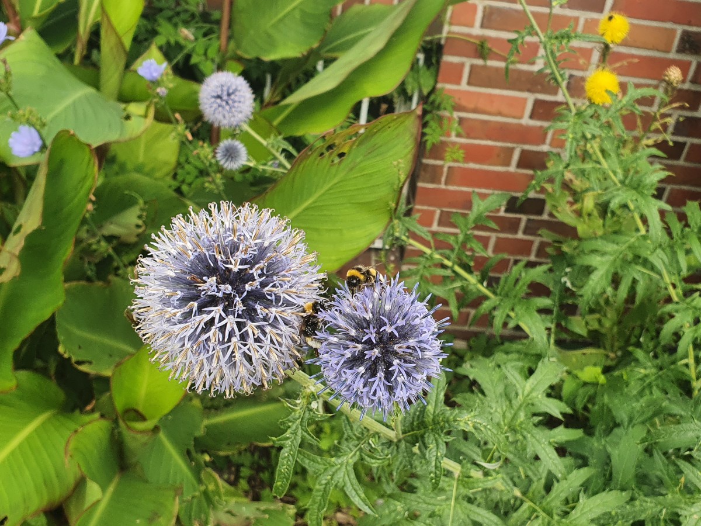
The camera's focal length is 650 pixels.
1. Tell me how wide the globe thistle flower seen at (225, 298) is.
Somewhere near 2.2in.
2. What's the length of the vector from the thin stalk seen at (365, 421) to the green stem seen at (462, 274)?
Looks like 4.9in.
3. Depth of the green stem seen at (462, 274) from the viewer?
Around 12.2in.
